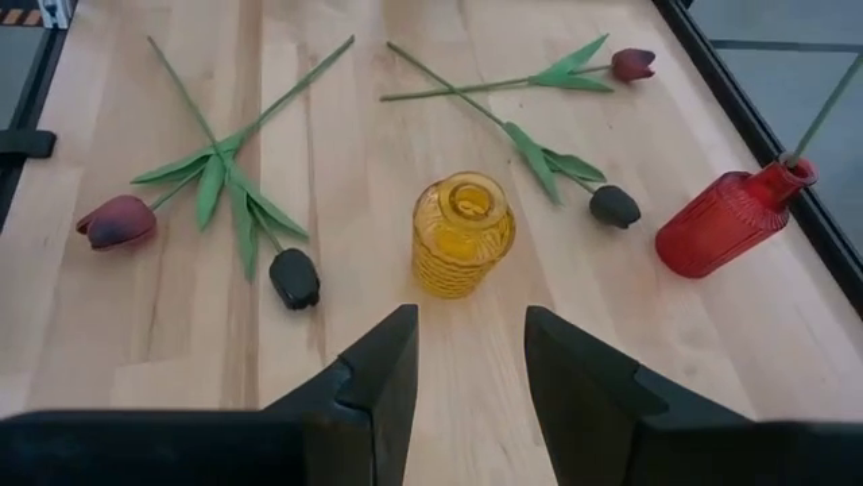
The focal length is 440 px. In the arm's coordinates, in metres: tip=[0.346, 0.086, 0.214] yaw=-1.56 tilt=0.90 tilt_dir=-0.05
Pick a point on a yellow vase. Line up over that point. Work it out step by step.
Yellow vase: pixel (463, 235)
Where the gripper would land: (423, 438)
Offset right in the picture ≈ 0.019 m
Offset up in the picture ≈ 0.109 m
Picture right, in the arm's axes = (cos(yaw), sin(yaw)) = (cos(-1.56), sin(-1.56)) = (0.011, -1.000)
Picture up, in the arm's axes = (-sin(yaw), cos(yaw)) = (1.000, 0.011)
Move = offset right × picture right + offset up × picture up = 0.019 × (0.011, -1.000) + 0.109 × (1.000, 0.011) = (0.109, -0.018) m
Goal = tip + move = (0.346, 0.086) + (0.109, -0.018) = (0.455, 0.068) m
Length of the move = √(0.109² + (-0.018)²) = 0.110 m
Lined up before moving (within 0.02 m)? 0.110 ≥ 0.02, so no
